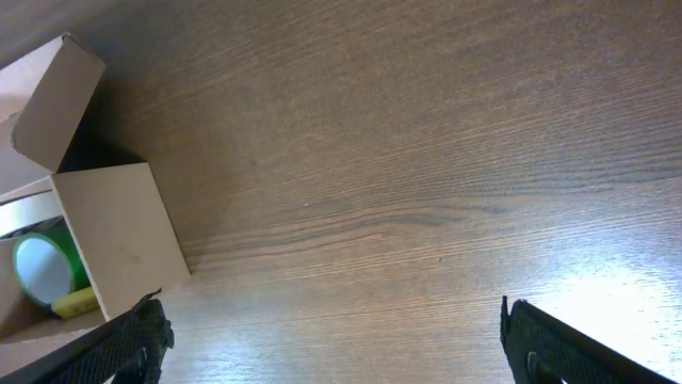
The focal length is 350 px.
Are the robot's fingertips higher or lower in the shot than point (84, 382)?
higher

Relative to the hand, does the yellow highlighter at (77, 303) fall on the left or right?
left

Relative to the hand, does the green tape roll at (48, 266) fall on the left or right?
left

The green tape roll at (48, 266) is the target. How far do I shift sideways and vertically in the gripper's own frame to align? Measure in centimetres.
left: 31.4 and down: 15.6

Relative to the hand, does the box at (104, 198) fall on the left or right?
left

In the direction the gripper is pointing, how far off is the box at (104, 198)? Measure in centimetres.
20.7

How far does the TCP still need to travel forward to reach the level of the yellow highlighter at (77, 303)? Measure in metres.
0.201

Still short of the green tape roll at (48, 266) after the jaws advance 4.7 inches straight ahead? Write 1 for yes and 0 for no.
1

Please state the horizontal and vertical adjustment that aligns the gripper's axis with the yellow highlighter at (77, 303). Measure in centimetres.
left: 27.2 and down: 18.3

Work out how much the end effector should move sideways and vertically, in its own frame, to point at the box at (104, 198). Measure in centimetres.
left: 21.3 and down: 6.5

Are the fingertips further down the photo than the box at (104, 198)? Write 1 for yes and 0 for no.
1

